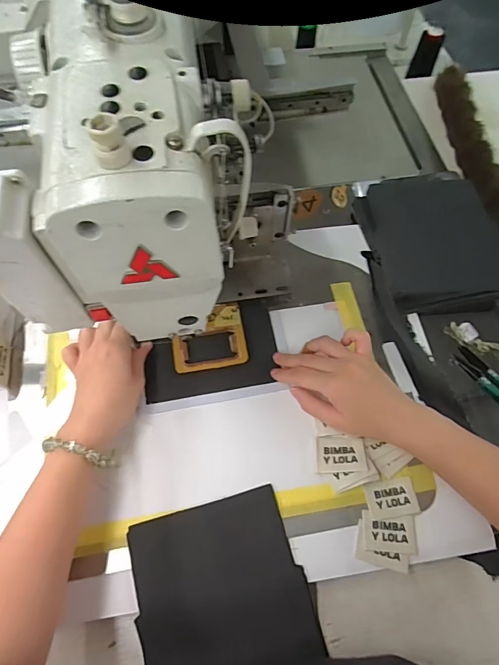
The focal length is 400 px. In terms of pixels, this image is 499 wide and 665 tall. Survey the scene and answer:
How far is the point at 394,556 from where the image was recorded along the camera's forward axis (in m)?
0.369

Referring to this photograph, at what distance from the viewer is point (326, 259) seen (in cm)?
50.5

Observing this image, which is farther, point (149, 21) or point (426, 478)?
point (426, 478)

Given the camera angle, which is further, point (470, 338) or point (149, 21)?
point (470, 338)

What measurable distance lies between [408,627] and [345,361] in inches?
9.72

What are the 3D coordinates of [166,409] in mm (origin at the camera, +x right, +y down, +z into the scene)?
(-88, 82, 425)

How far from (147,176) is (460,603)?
1.486 feet

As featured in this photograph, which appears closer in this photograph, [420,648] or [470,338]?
[420,648]

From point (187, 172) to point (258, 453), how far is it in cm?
28.3

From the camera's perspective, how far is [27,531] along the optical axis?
0.312m

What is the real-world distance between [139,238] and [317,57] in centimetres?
64.3

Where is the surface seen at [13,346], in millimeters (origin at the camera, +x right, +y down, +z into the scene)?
(-270, 16, 458)

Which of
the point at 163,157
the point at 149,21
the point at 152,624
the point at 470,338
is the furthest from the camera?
the point at 470,338

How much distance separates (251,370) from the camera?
0.443 meters

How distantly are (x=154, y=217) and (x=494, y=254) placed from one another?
1.378 feet

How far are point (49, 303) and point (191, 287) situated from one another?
108mm

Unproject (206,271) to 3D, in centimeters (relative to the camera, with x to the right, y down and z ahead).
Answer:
(-3.0, -4.2, 27.8)

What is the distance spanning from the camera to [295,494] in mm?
392

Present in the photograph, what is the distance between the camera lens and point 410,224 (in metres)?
0.485

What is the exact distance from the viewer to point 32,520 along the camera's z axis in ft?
1.037

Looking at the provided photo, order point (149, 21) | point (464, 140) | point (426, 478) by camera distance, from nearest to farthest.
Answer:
point (149, 21), point (426, 478), point (464, 140)

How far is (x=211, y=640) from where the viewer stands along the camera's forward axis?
346mm

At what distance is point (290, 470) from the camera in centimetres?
40.1
